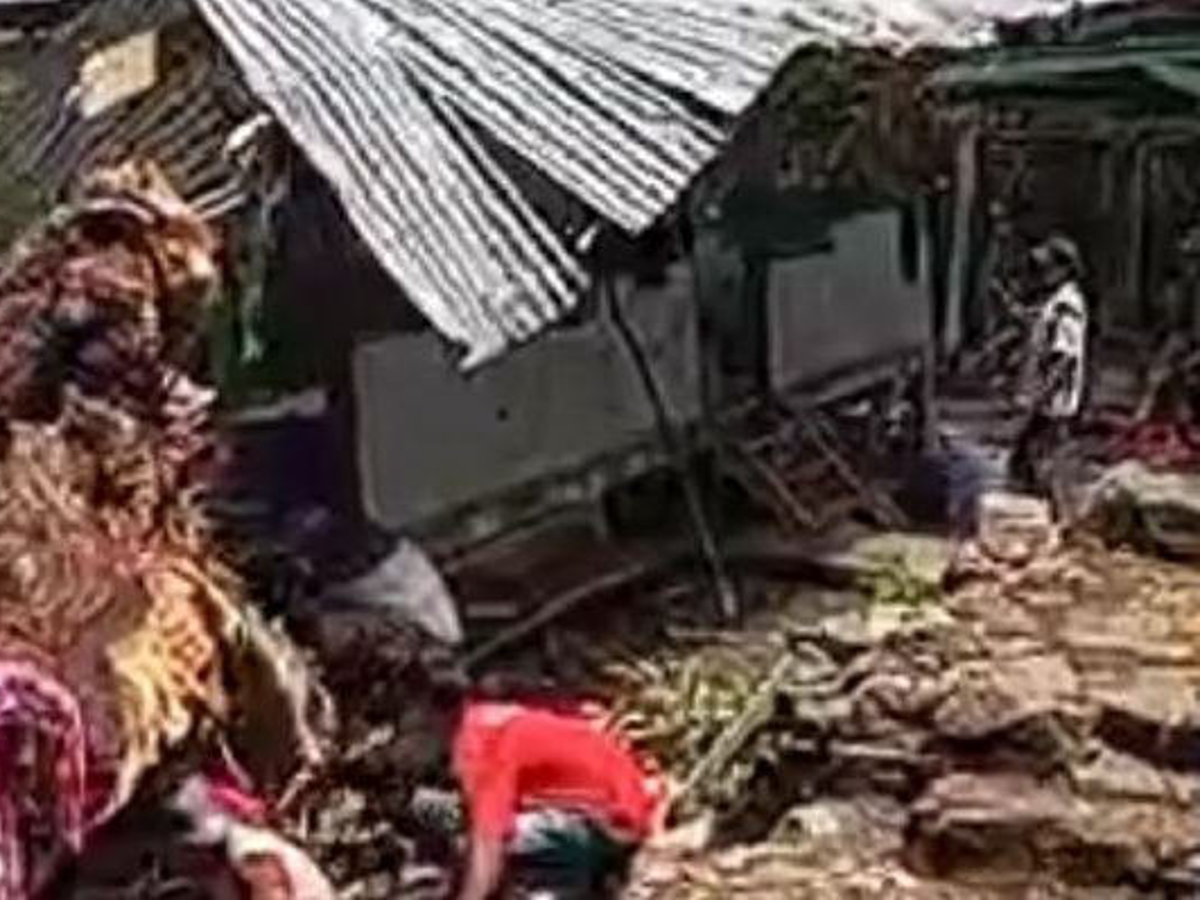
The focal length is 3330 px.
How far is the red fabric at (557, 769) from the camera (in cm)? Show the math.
Opposite edges: (454, 774), (656, 777)
Real size ≈ 30.6 cm
Size in pixels = √((656 − 454)² + (777 − 774)²) = 202 px
Distance from the camera = focal length × real size ÷ size in pixels = 3330 × 30.6 ÷ 202 = 504.4 cm
